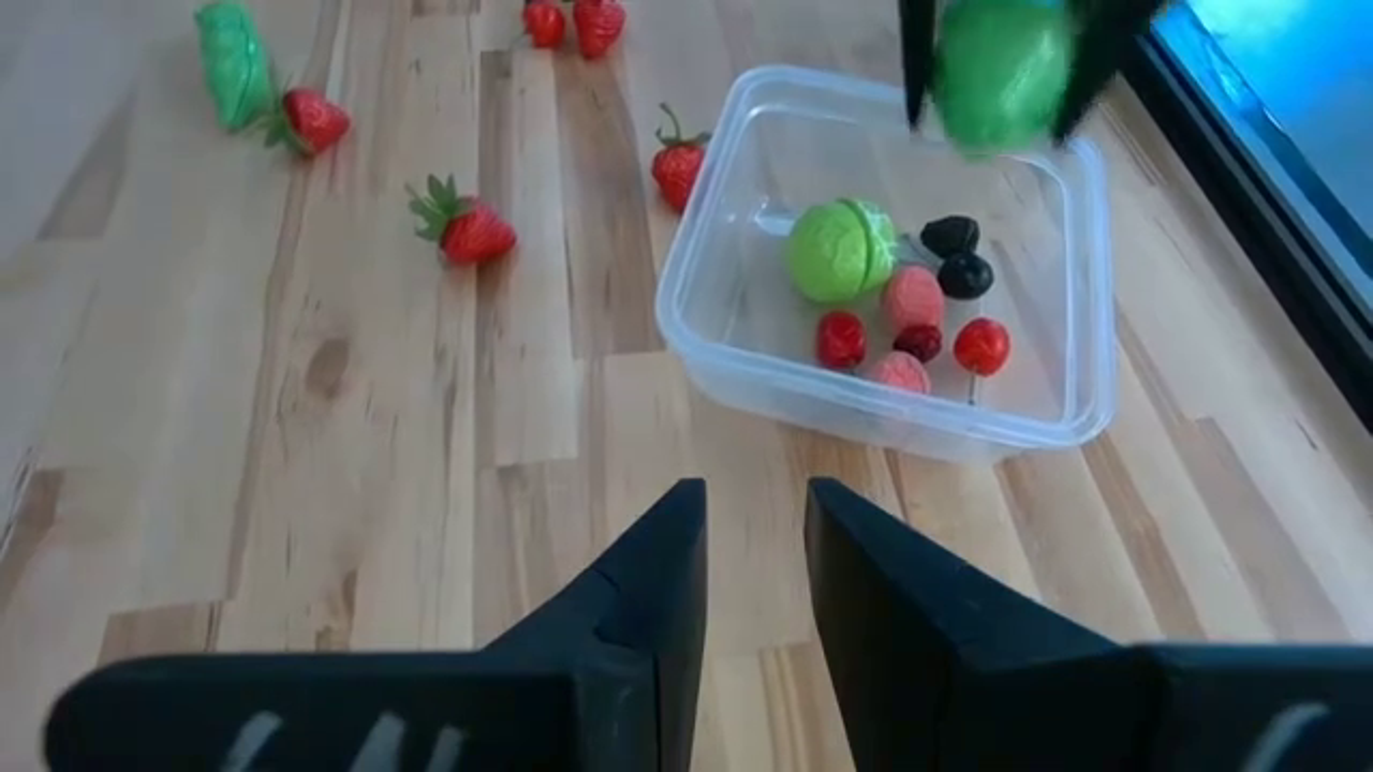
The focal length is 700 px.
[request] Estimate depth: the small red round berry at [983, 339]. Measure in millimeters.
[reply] around 317 mm
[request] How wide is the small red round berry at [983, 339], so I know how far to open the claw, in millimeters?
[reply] around 23 mm
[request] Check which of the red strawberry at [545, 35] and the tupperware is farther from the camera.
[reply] the red strawberry
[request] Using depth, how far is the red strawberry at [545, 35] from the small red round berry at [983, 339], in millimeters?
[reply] around 308 mm
